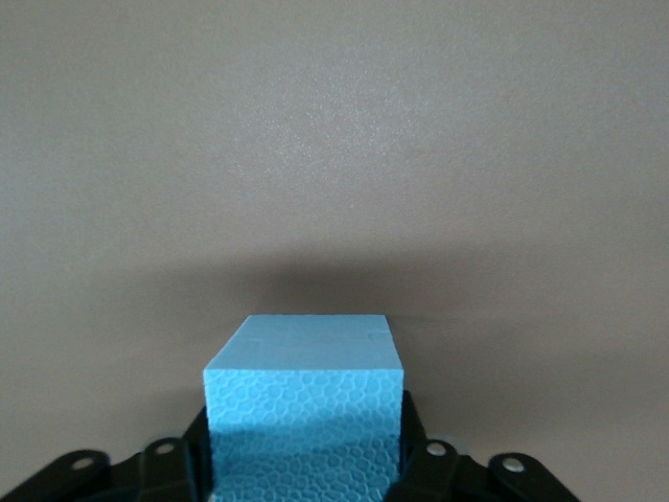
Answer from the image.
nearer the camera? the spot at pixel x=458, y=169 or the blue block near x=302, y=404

blue block near x=302, y=404

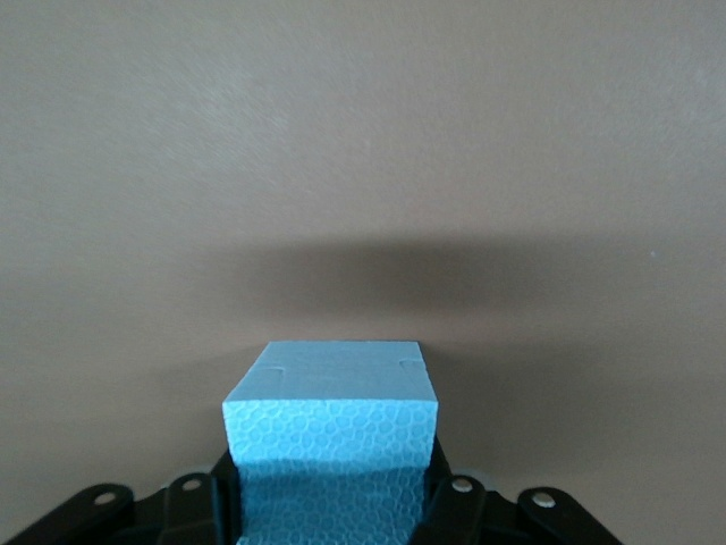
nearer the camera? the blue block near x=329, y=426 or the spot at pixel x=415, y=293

blue block near x=329, y=426

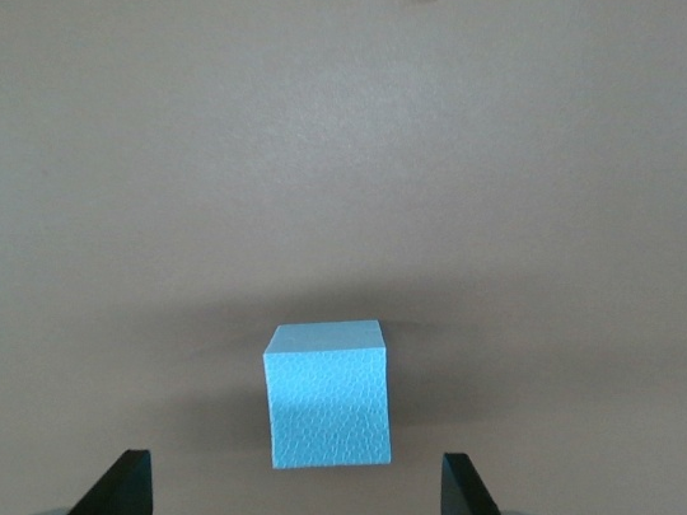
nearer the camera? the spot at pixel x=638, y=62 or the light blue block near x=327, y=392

light blue block near x=327, y=392

